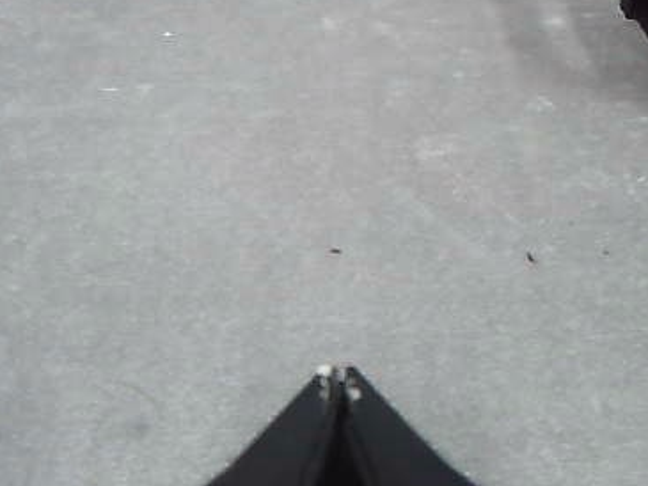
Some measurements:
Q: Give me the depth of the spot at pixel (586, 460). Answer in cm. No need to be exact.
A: 24
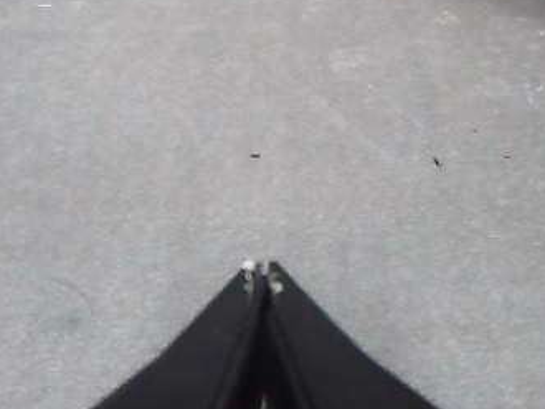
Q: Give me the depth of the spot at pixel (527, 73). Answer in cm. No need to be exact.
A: 35
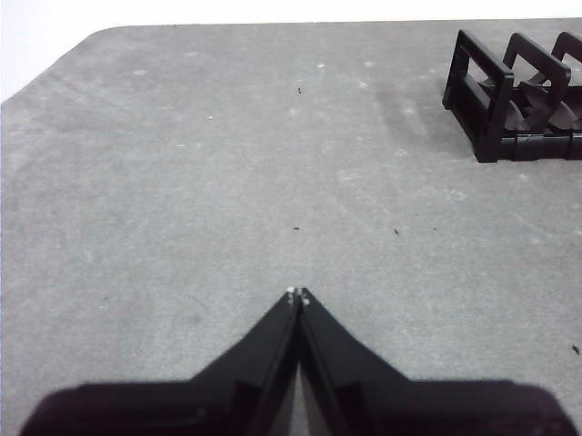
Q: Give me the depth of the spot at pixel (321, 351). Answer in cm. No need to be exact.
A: 9
